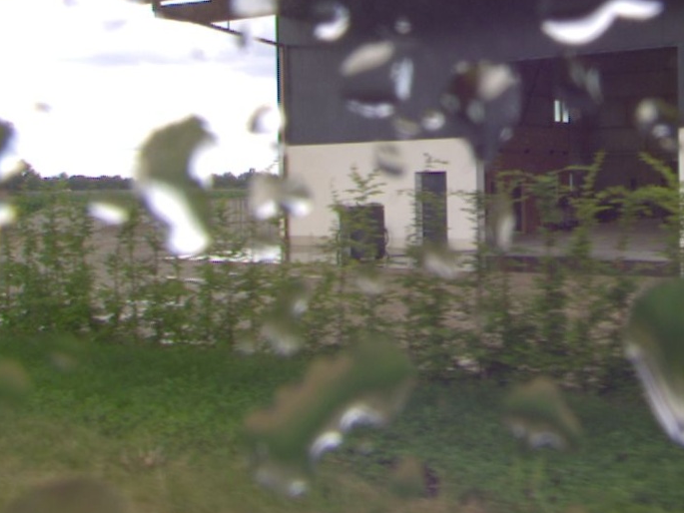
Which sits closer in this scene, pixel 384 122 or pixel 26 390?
pixel 26 390

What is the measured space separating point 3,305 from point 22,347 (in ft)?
4.80

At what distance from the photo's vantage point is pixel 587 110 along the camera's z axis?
48.1 meters

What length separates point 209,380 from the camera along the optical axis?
931 centimetres

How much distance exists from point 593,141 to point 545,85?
4873 millimetres

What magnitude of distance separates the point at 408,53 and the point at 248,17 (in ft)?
17.6

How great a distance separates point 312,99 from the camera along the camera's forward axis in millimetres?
31025

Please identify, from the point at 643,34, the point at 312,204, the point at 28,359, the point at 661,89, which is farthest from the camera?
the point at 661,89

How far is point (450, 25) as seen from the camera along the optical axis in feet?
90.0

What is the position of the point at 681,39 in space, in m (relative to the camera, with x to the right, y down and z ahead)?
(8.36, -5.14, 23.05)

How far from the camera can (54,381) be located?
9961mm

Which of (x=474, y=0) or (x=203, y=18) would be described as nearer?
(x=474, y=0)

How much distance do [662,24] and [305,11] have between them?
11994 mm

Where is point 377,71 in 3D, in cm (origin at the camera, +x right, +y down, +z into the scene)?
(113, -532, 2923)

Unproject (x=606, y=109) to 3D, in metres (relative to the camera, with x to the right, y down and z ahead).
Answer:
(13.26, -7.07, 47.58)

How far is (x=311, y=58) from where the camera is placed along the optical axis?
1218 inches

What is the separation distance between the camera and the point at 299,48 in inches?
1228

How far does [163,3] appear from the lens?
27939 millimetres

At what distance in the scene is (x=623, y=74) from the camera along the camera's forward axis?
154 ft

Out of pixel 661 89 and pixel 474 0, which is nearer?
pixel 474 0

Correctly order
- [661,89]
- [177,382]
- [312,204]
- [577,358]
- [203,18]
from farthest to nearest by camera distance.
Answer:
[661,89] → [312,204] → [203,18] → [177,382] → [577,358]

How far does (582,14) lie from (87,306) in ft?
57.0

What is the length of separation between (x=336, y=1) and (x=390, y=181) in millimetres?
5682
